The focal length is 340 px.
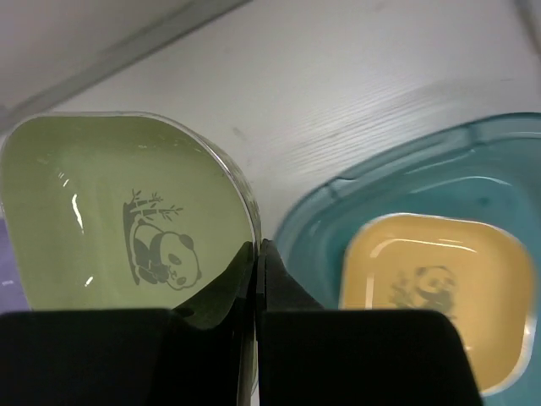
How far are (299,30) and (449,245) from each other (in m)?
0.242

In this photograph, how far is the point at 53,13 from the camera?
12.07 inches

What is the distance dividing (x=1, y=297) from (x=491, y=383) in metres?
0.544

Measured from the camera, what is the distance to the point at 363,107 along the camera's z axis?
30.8 cm

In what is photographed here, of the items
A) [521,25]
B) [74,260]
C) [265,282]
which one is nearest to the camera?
[265,282]

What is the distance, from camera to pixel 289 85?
0.324 meters

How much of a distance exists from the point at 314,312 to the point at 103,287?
0.192 meters

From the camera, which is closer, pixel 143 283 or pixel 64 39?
pixel 143 283

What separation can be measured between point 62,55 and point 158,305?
0.331 metres

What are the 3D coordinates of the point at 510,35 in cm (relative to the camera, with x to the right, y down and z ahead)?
(20.0, -14.3, 27.7)

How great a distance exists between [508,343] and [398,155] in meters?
0.184

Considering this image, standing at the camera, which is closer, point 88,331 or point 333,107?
point 88,331

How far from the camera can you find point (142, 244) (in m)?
0.180

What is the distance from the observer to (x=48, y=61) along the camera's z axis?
366mm

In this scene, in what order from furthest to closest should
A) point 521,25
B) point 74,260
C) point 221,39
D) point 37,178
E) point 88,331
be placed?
point 221,39
point 521,25
point 74,260
point 37,178
point 88,331

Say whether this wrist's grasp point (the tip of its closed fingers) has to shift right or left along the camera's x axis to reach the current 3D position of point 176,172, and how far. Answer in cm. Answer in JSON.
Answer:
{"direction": "left", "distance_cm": 4.2}

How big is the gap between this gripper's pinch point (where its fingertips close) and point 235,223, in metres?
0.021

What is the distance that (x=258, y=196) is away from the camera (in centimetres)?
33.6

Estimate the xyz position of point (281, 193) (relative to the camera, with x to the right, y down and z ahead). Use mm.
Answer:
(9, -12, 330)

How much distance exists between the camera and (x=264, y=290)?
3.52 inches

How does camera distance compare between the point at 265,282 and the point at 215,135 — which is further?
the point at 215,135

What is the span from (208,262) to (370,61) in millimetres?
243

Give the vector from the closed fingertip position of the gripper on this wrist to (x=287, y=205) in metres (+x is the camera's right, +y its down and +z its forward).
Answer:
(0.021, -0.019, 0.180)

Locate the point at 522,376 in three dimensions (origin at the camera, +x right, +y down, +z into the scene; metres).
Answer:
(0.215, 0.147, 0.284)

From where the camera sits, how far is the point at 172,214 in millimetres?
170

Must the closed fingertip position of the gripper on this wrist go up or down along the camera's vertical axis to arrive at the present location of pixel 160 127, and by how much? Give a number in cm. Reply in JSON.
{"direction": "up", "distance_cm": 5.6}

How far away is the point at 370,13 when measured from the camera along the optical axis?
0.994ft
